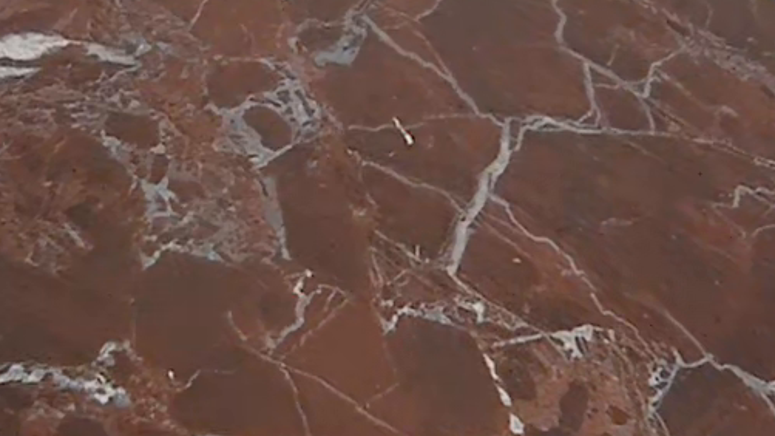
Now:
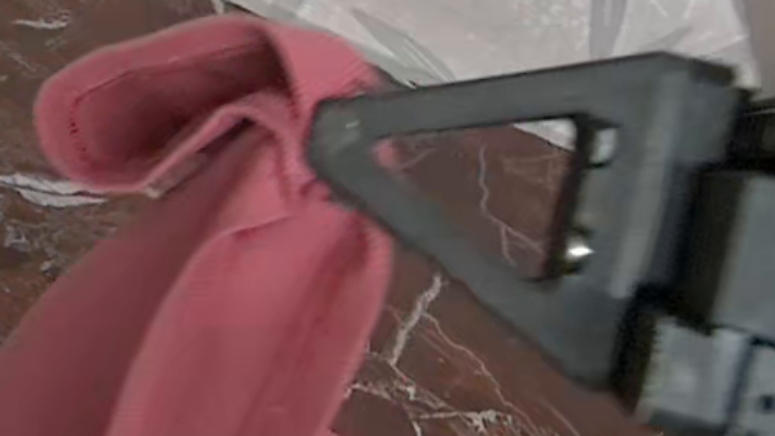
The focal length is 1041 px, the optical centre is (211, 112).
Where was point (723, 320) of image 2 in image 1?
moved
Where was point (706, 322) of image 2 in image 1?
moved
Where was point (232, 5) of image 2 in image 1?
out of view
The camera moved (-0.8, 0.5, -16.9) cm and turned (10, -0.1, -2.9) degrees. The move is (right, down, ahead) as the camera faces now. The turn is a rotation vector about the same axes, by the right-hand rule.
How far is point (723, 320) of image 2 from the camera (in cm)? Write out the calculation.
Same point in image 1: it moved, so can't triangulate
Estimated depth ≈ 18.7 cm
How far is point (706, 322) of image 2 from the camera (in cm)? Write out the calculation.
Same point in image 1: it moved, so can't triangulate
Estimated depth ≈ 19.2 cm
